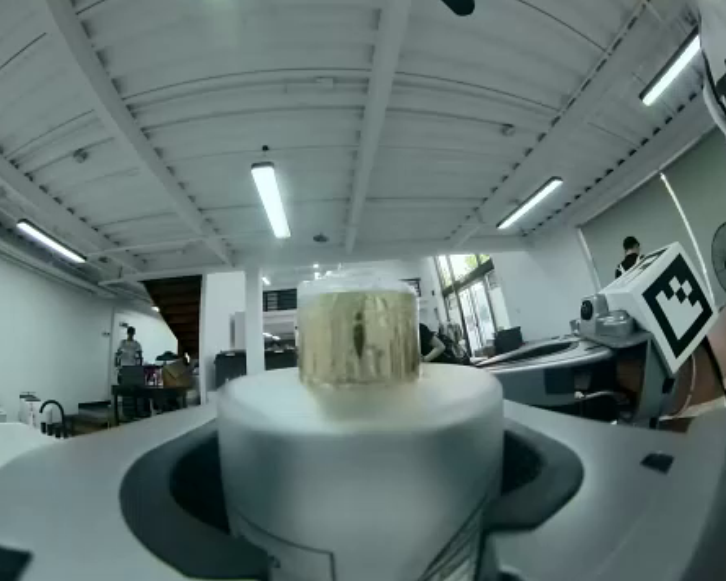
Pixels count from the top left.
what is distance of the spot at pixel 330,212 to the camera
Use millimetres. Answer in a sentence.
From where the picture was taken, the spot at pixel 330,212 is about 4121 millimetres away.
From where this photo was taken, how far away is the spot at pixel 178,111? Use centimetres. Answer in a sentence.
The distance from the camera to the spot at pixel 178,111 is 178.1 centimetres.
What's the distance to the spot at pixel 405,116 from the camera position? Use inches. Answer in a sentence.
Along the camera's viewing axis, the spot at pixel 405,116 is 94.4 inches out.
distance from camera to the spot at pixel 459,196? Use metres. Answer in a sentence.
In this image, the depth of the spot at pixel 459,196 is roughly 4.117 metres.
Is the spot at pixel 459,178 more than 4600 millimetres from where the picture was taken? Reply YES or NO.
NO
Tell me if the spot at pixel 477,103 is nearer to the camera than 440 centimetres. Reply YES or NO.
YES
